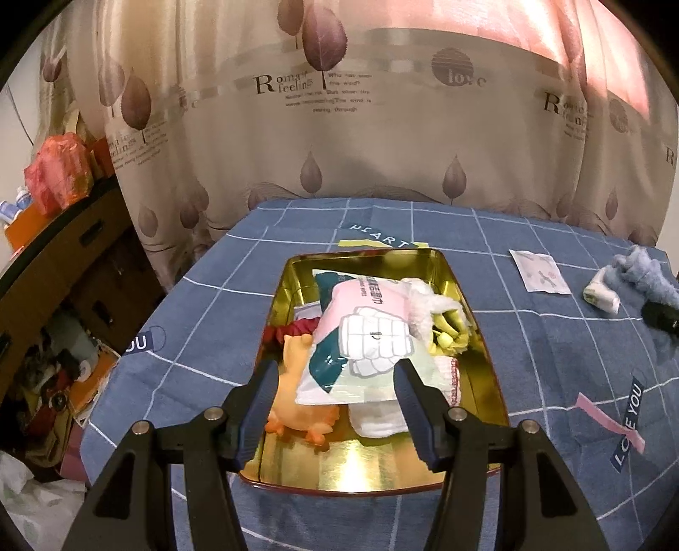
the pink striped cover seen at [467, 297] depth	Pink striped cover not found.
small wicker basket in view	No.
pixel of the blue checked tablecloth	[552, 339]
3D dist pixel [235, 399] to pixel [351, 145]	47 cm.
camera range to pixel [484, 319]	25 cm.
pixel of the paper sachet	[539, 276]
